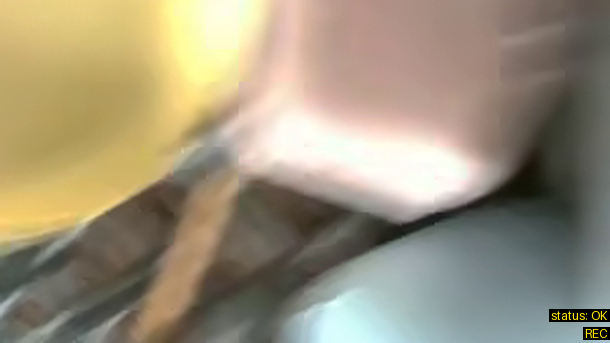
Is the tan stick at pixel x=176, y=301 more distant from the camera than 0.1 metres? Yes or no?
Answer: yes
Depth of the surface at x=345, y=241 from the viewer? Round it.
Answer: about 0.25 metres
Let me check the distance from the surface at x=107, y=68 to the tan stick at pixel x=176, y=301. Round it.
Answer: about 0.10 metres
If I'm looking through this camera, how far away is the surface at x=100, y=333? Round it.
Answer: about 0.28 metres
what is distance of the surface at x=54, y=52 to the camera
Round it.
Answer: about 0.20 metres
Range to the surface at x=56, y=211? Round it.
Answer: about 0.18 metres
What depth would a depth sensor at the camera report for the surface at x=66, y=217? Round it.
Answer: about 0.18 metres
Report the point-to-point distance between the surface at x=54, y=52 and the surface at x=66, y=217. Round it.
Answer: about 0.05 metres
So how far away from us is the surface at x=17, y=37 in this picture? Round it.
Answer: about 0.20 metres
